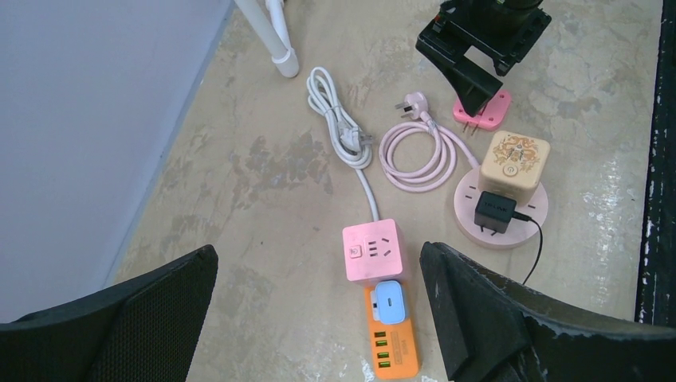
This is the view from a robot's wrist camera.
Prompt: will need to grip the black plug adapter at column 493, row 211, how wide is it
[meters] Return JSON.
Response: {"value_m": 0.034}

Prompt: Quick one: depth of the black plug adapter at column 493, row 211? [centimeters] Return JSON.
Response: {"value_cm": 34.4}

